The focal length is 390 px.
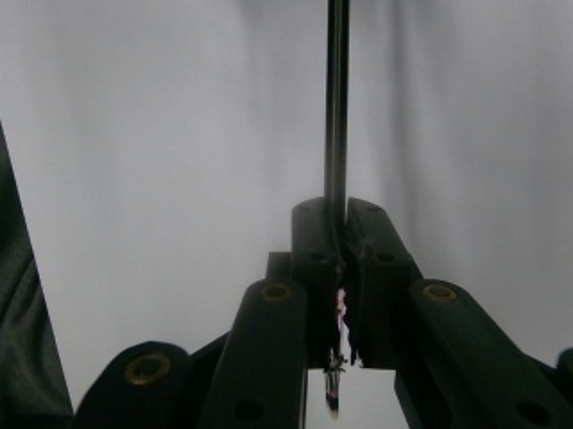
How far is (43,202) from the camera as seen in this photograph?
0.675 ft

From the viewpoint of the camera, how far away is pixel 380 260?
0.260 feet

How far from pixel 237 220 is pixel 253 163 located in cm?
2.9

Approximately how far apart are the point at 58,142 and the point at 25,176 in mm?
26

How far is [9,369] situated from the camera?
28.1cm

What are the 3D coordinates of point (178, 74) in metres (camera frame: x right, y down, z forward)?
(-0.052, -0.068, 0.190)

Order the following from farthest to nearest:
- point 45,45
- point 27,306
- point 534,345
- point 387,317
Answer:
point 27,306, point 45,45, point 534,345, point 387,317

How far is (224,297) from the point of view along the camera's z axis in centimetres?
19.7

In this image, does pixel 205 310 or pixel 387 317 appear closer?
pixel 387 317

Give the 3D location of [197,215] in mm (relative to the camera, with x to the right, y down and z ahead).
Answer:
(-44, 0, 195)

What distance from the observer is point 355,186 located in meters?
0.183

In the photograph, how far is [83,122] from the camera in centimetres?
19.9

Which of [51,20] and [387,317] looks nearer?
[387,317]

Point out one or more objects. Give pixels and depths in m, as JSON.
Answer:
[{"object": "thin black rod", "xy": [333, 92], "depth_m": 0.106}]

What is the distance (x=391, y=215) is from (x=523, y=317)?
77 millimetres

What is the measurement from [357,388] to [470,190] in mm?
110

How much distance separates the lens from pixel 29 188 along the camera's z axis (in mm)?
206

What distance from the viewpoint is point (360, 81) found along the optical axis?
178mm
